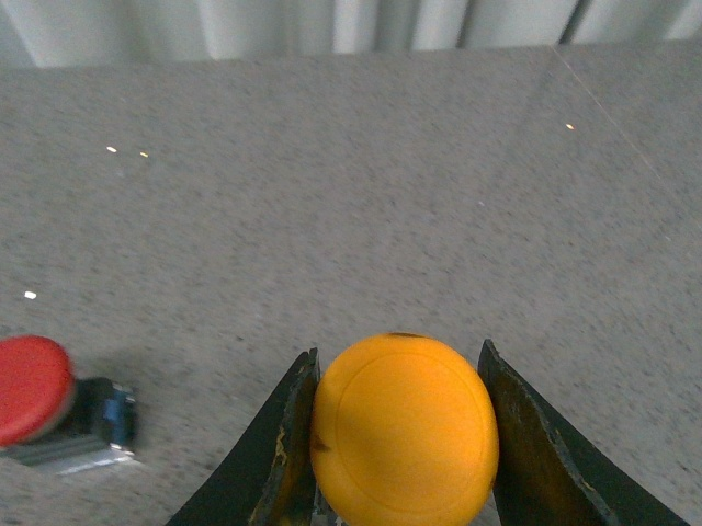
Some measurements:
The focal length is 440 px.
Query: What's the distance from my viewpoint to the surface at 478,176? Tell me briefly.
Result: 13.1 in.
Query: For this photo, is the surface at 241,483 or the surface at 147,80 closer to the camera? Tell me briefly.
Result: That's the surface at 241,483.
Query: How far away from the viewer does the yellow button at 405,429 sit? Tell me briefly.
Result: Close to 3.1 in.
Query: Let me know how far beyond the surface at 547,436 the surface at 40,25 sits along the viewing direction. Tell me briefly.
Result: by 10.8 in
